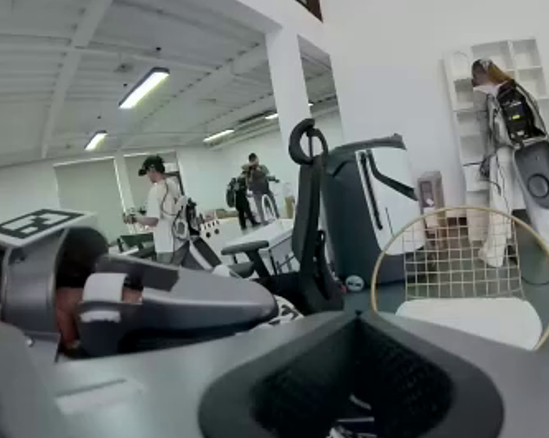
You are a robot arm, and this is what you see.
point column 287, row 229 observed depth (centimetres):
200
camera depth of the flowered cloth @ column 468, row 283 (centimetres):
flowered cloth not visible
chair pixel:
column 469, row 269
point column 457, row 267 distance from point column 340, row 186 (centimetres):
113
